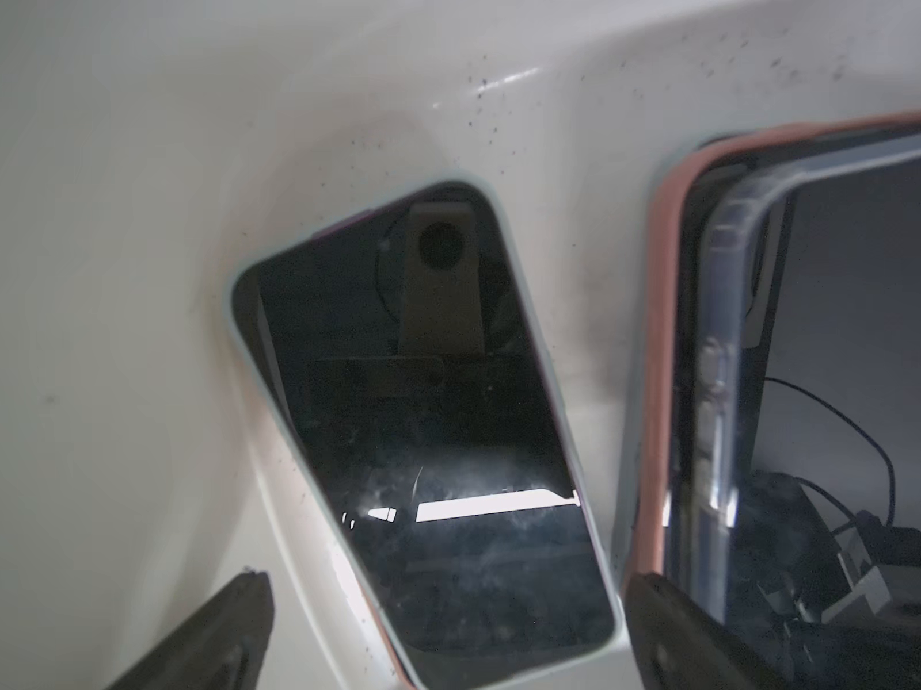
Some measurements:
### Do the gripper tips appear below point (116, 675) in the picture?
No.

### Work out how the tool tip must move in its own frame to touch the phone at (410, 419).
Left by 7 millimeters / up by 19 millimeters / forward by 37 millimeters.

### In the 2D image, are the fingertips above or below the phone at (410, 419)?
Below.

